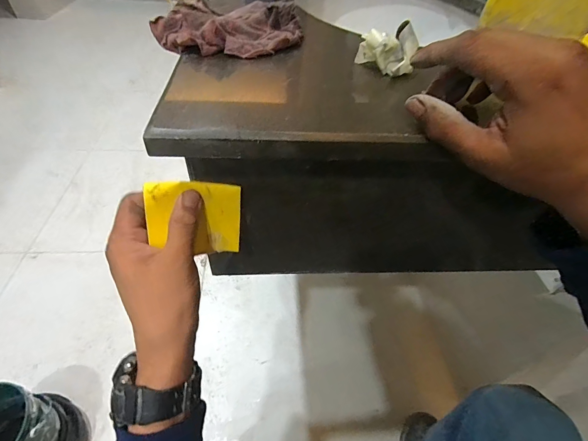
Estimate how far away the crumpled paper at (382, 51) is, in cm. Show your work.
Endpoints: (358, 48), (418, 48)
Actual size ≈ 5.4 cm
Size in pixels = 418 - 358 = 60 px
Focal length ≈ 320 px
Depth = focal length × actual size / size in pixels = 320 × 5.4 / 60 = 28.8 cm
